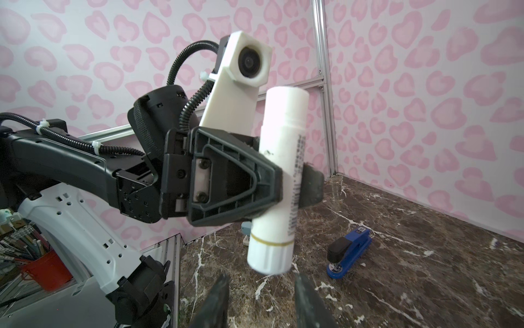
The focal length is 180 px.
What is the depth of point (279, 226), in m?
0.093
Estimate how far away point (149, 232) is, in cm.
65.6
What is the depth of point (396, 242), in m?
0.450
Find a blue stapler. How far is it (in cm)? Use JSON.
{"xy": [350, 246], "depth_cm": 42.2}
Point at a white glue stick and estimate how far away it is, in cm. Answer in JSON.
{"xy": [282, 132], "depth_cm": 9.2}
